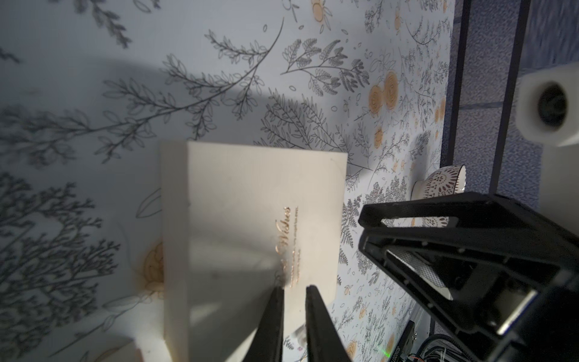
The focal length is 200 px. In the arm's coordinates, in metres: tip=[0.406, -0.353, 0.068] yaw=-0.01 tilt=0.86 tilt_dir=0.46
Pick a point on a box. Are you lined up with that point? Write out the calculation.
Box: pixel (250, 195)
Going straight down, the gripper lands at: (243, 262)
Gap right in the picture ≈ -0.019 m (measured in the arm's xy plane; from this camera angle, the point appears right of the landing spot)
Gap up in the picture ≈ 0.047 m
Picture right, in the arm's axes = (cos(yaw), sin(yaw)) = (cos(-0.01), sin(-0.01)) = (1.000, -0.010)
Picture up, in the arm's axes = (-sin(yaw), cos(yaw)) = (0.010, 1.000)
Move = gap right * picture right + gap up * picture up = -0.019 * (1.000, -0.010) + 0.047 * (0.010, 1.000) = (-0.019, 0.047) m
Goal = tip + move = (0.406, -0.353) + (-0.019, 0.047) = (0.387, -0.306) m
Distance to move = sqrt((-0.019)^2 + 0.047^2) = 0.051 m
Lined up (within 0.02 m)? 0.051 >= 0.02, so no
